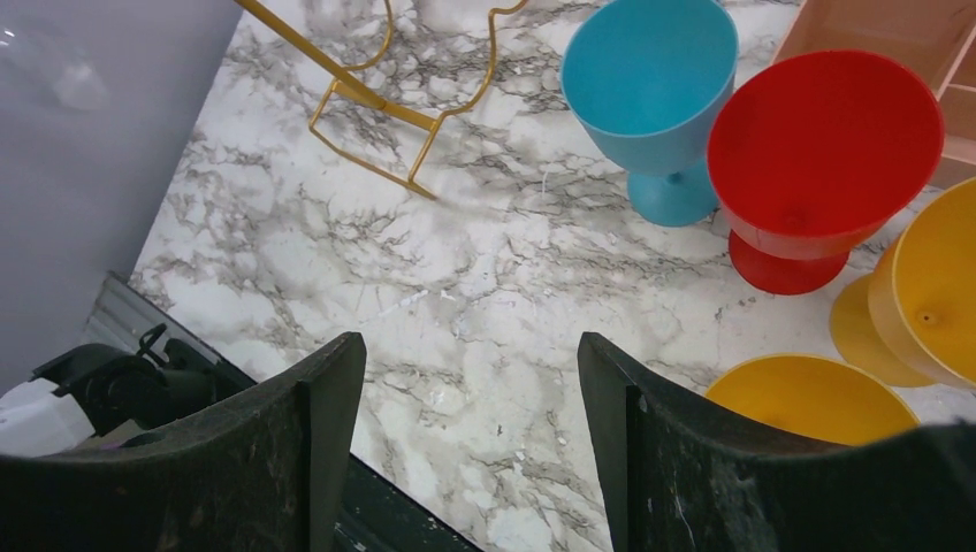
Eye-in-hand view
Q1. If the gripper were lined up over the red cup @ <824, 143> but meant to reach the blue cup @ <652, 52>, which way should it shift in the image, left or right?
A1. left

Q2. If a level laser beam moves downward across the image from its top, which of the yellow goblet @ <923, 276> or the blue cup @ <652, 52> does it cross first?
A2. the blue cup

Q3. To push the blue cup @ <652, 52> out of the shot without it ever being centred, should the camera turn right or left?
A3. left

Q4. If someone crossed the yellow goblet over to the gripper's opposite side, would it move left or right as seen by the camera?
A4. left

